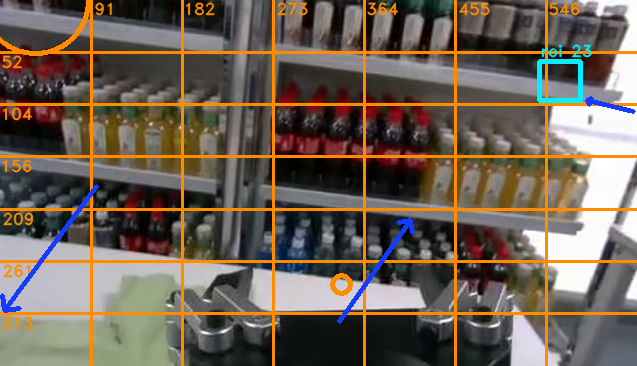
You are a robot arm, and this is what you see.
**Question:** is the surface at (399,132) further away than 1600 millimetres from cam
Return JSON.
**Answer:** {"value": false}

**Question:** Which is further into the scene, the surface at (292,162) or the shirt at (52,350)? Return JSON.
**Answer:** {"value": "surface at (292,162)"}

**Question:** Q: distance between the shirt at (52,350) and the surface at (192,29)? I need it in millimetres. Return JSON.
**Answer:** {"value_mm": 840}

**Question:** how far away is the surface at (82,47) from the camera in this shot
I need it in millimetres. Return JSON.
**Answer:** {"value_mm": 1311}

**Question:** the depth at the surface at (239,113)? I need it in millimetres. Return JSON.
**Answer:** {"value_mm": 912}

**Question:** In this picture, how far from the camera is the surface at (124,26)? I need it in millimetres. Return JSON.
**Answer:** {"value_mm": 991}

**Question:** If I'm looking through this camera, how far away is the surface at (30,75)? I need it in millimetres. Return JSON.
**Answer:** {"value_mm": 1054}

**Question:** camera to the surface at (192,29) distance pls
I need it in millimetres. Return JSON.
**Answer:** {"value_mm": 1027}

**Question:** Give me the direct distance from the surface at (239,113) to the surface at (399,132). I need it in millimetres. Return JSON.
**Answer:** {"value_mm": 407}

